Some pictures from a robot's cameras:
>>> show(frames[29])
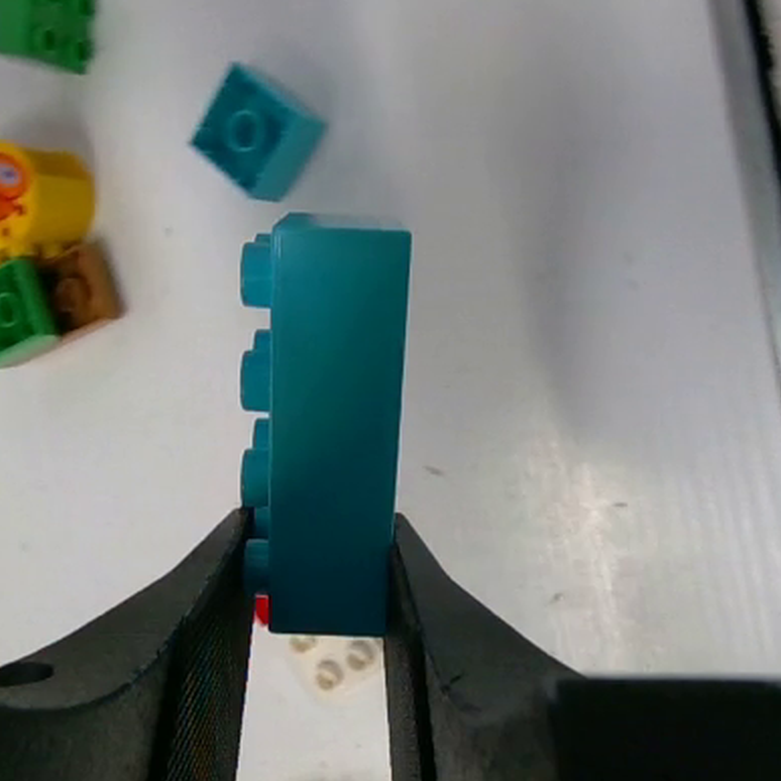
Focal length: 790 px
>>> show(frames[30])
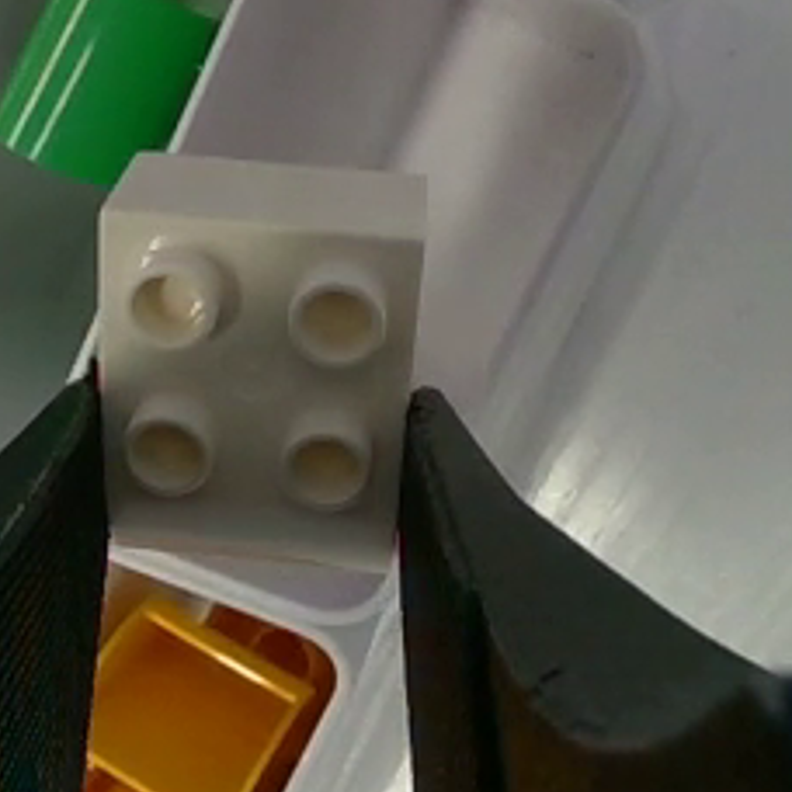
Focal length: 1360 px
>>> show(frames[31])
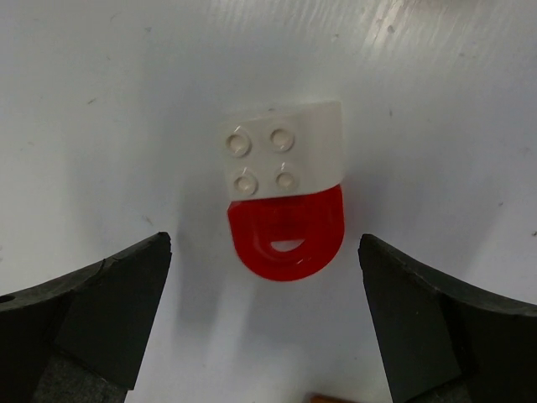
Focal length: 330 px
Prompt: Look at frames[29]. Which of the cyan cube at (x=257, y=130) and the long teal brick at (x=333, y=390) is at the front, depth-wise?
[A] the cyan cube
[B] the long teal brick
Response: [B] the long teal brick

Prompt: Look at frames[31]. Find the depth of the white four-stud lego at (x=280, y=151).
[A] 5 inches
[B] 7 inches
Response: [A] 5 inches

